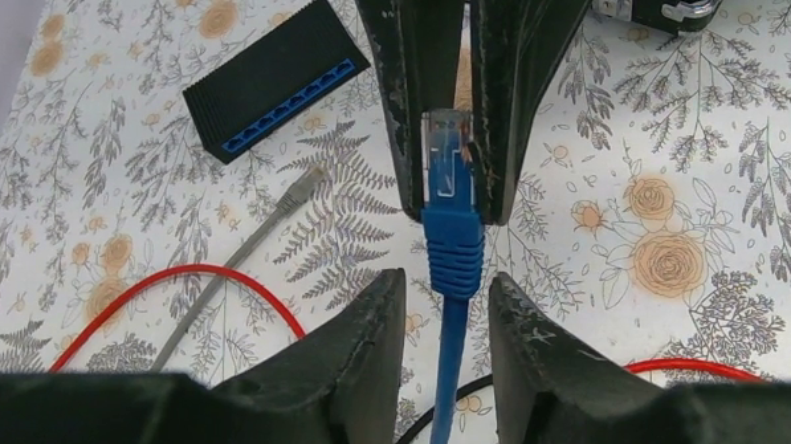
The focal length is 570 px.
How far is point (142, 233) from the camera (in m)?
0.45
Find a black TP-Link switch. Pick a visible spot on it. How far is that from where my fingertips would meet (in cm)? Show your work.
Where the fingertips would meet: at (443, 284), depth ≈ 14.9 cm
Black TP-Link switch: at (302, 60), depth ≈ 43.4 cm
Forward = object depth − fingertip depth = 43.4 − 14.9 = 28.5 cm
Right of the fingertips ≈ -11.2 cm
Down from the fingertips ≈ -13.5 cm
Straight-line distance = √(forward² + right² + down²) = √(28.5² + (-11.2)² + (-13.5)²) = 33.5 cm
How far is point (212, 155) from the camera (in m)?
0.44
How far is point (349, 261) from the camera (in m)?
0.39
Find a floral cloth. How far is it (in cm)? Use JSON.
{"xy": [685, 243], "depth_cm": 33.4}
